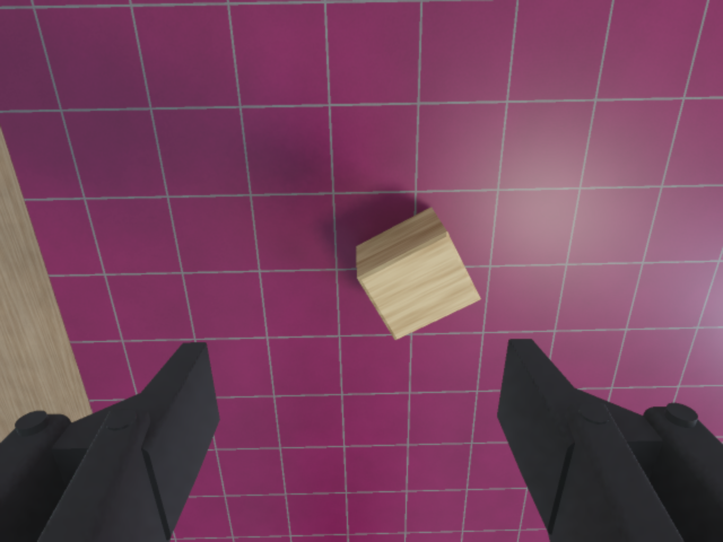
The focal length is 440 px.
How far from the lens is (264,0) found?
0.167 m

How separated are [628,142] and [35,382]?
4.739ft

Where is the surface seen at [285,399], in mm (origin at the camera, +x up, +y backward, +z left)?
(-70, -240, 42)

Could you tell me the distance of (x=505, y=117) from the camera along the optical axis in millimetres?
185

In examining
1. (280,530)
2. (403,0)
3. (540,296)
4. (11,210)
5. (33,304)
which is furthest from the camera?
(33,304)

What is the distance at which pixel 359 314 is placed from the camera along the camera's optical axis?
0.723ft

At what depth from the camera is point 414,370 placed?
234mm

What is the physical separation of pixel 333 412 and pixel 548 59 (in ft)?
0.654

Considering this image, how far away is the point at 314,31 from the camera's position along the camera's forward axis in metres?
0.171

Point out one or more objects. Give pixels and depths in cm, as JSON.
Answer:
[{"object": "block", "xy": [414, 274], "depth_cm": 17.0}]

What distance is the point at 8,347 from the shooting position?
1.135 m

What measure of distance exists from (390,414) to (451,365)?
4.6cm

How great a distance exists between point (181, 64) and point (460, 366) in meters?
0.192

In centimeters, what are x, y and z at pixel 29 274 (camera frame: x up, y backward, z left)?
(-1.0, -105.8, 80.0)

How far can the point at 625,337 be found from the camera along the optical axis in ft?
0.747

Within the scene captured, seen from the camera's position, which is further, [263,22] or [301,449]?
[301,449]

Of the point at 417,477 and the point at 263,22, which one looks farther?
the point at 417,477

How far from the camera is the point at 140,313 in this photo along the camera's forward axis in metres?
0.218
